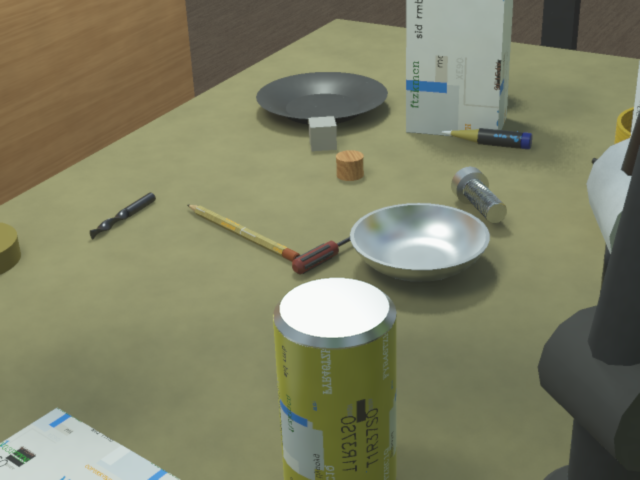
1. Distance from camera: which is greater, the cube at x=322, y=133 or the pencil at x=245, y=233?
cube
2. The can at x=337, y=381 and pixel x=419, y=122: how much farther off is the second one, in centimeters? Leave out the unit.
52.2
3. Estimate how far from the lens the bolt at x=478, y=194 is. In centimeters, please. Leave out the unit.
88.3
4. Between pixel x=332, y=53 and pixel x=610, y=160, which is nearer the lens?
pixel x=610, y=160
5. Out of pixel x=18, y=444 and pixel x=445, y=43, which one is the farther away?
pixel x=445, y=43
